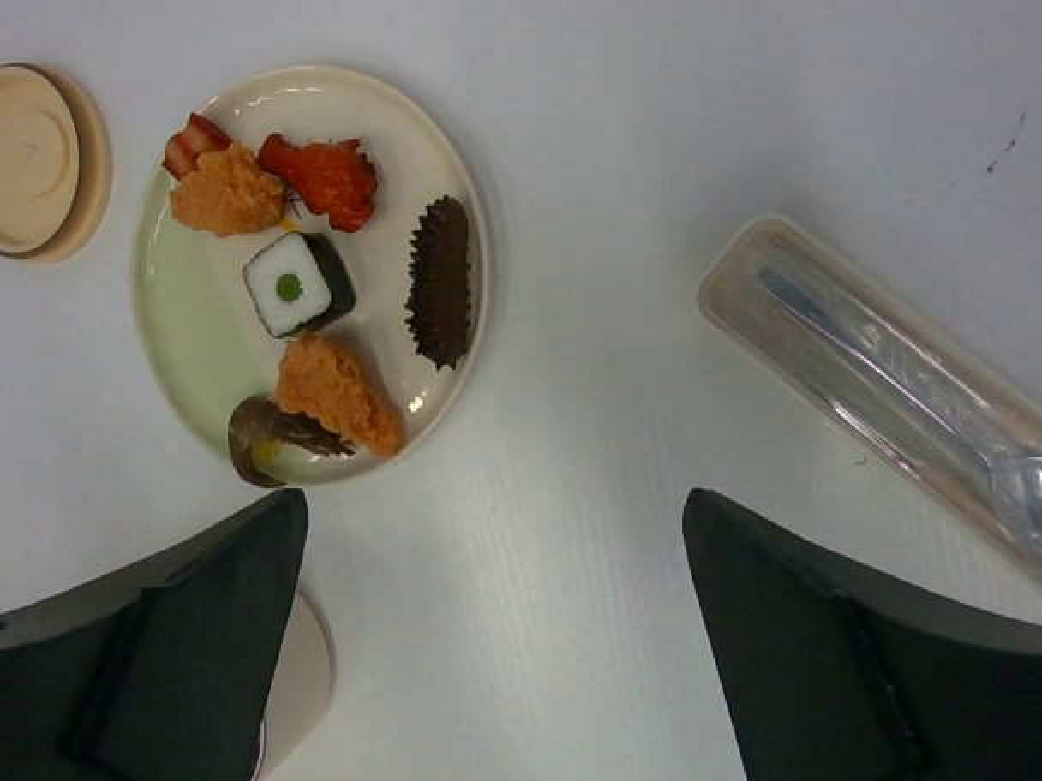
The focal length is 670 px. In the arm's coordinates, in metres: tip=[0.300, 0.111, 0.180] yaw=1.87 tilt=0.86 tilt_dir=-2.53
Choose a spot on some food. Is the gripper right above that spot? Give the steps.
Food: pixel (331, 175)
Going straight down, the gripper lands at: (620, 438)
Offset right in the picture ≈ -0.124 m
Offset up in the picture ≈ 0.120 m
Picture right, in the arm's axes = (cos(yaw), sin(yaw)) = (cos(1.87), sin(1.87)) = (-0.295, 0.956)
Picture up, in the arm's axes = (-sin(yaw), cos(yaw)) = (-0.956, -0.295)
Move = offset right · picture right + offset up · picture up = -0.124 · (-0.295, 0.956) + 0.120 · (-0.956, -0.295) = (-0.078, -0.154) m
New position = tip + move = (0.300, 0.111) + (-0.078, -0.154) = (0.222, -0.043) m
Distance to move = √((-0.078)² + (-0.154)²) = 0.173 m
Lined up (within 0.02 m)? 0.173 ≥ 0.02, so no
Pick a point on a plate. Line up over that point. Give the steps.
Plate: pixel (213, 355)
Going straight down, the gripper lands at: (620, 438)
Offset right in the picture ≈ -0.219 m
Offset up in the picture ≈ 0.041 m
Picture right, in the arm's axes = (cos(yaw), sin(yaw)) = (cos(1.87), sin(1.87)) = (-0.295, 0.956)
Picture up, in the arm's axes = (-sin(yaw), cos(yaw)) = (-0.956, -0.295)
Move = offset right · picture right + offset up · picture up = -0.219 · (-0.295, 0.956) + 0.041 · (-0.956, -0.295) = (0.025, -0.221) m
New position = tip + move = (0.300, 0.111) + (0.025, -0.221) = (0.325, -0.110) m
Distance to move = √(0.025² + (-0.221)²) = 0.222 m
Lined up before moving (within 0.02 m)? 0.222 ≥ 0.02, so no
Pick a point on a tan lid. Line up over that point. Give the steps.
Tan lid: pixel (31, 158)
Going straight down, the gripper lands at: (620, 438)
Offset right in the picture ≈ -0.338 m
Offset up in the picture ≈ 0.158 m
Picture right, in the arm's axes = (cos(yaw), sin(yaw)) = (cos(1.87), sin(1.87)) = (-0.295, 0.956)
Picture up, in the arm's axes = (-sin(yaw), cos(yaw)) = (-0.956, -0.295)
Move = offset right · picture right + offset up · picture up = -0.338 · (-0.295, 0.956) + 0.158 · (-0.956, -0.295) = (-0.051, -0.370) m
New position = tip + move = (0.300, 0.111) + (-0.051, -0.370) = (0.249, -0.259) m
Distance to move = √((-0.051)² + (-0.370)²) = 0.373 m
Lined up before moving (within 0.02 m)? 0.373 ≥ 0.02, so no
